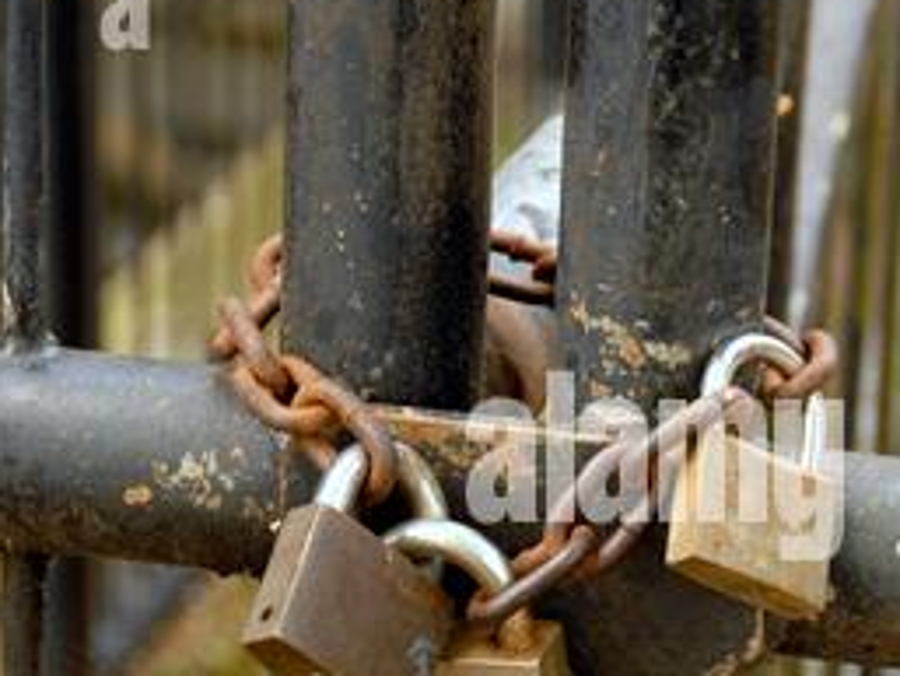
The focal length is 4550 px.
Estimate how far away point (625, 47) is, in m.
1.012
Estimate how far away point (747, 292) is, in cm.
103.9
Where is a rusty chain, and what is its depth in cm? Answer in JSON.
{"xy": [569, 520], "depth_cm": 101.1}
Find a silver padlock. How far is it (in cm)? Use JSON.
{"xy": [351, 607], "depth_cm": 99.5}
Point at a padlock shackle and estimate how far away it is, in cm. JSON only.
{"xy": [782, 362], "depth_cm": 104.2}
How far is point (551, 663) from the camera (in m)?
1.032
